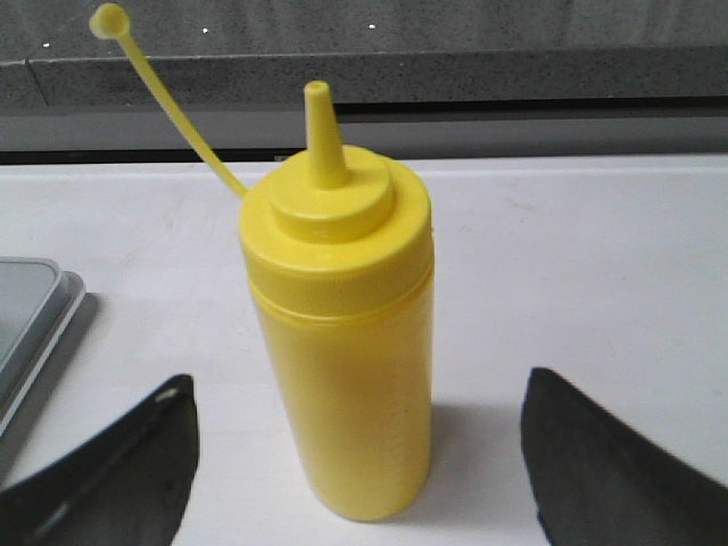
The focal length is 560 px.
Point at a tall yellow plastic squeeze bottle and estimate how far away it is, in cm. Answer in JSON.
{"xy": [339, 329], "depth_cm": 16.8}
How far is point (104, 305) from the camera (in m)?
0.38
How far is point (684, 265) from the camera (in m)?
0.37
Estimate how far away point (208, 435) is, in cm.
30.2
